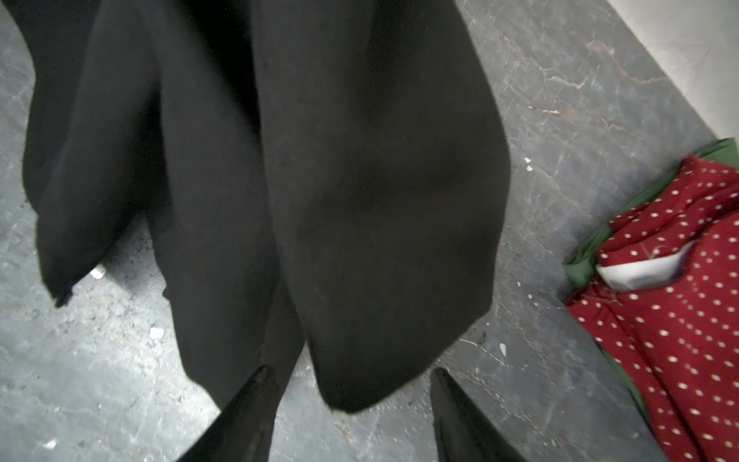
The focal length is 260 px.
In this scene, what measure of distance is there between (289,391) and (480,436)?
0.456ft

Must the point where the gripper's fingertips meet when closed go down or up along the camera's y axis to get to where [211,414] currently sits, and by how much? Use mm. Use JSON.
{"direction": "down", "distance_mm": 55}

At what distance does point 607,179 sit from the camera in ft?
0.795

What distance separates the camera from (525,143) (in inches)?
9.09

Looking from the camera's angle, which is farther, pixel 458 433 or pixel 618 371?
pixel 618 371

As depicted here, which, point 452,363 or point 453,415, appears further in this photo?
point 452,363

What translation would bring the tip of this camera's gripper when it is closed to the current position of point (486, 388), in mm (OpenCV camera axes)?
(97, 59, 98)

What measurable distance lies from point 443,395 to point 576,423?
0.701 feet

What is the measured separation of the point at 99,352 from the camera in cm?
15.3

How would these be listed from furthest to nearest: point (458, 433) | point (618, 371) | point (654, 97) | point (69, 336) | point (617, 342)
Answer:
point (654, 97) > point (618, 371) > point (617, 342) > point (69, 336) > point (458, 433)

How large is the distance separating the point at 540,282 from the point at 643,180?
0.509 feet

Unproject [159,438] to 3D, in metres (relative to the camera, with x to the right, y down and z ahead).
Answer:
(-0.116, 0.115, 0.153)

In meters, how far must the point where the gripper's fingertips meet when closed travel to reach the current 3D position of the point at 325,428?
0.104

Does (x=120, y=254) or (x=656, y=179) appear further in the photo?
(x=656, y=179)

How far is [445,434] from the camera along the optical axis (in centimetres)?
8.1

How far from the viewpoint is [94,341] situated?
0.504 feet

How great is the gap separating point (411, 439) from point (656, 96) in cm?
39.3

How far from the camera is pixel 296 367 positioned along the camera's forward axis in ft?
0.562

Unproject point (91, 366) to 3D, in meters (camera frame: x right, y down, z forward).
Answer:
(-0.155, 0.074, 0.152)

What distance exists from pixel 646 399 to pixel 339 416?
220 mm

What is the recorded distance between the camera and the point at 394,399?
180 mm

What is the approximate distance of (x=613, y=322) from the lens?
18.9cm

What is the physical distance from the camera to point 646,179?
251 millimetres

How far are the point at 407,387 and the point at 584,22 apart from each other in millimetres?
372

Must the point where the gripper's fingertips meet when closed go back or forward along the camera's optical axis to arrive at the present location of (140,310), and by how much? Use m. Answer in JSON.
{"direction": "forward", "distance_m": 0.065}

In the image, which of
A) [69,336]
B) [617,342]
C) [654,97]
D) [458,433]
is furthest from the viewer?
[654,97]

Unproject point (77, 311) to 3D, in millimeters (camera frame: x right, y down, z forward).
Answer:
(-166, 45, 154)
